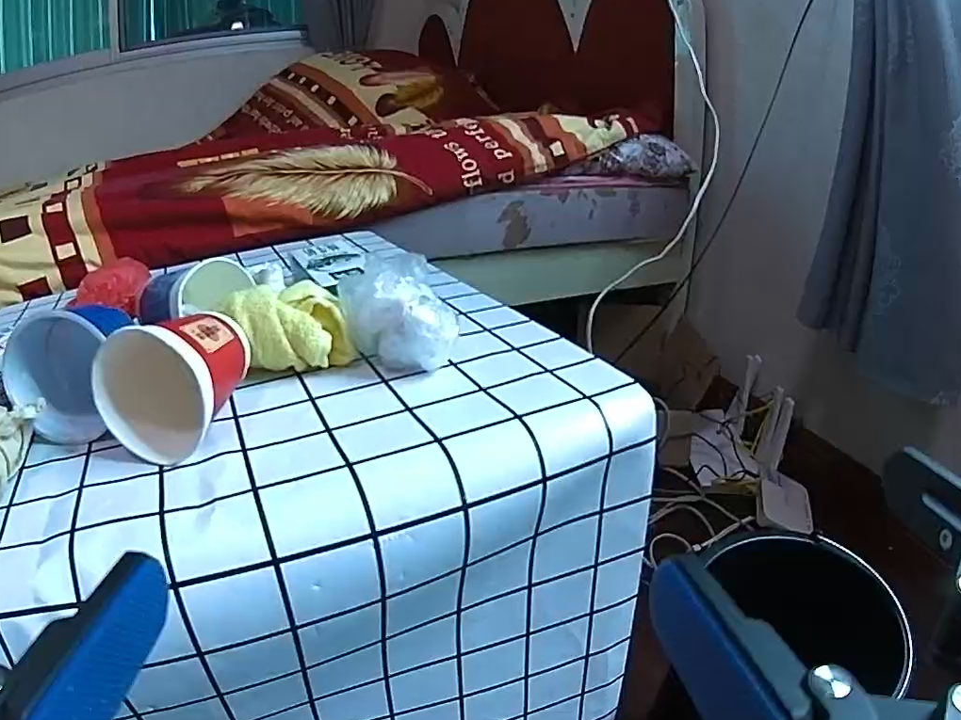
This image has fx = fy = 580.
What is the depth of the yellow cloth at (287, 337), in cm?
36.7
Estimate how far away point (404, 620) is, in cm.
28.0
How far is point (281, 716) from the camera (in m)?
0.28
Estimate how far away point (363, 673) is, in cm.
28.7
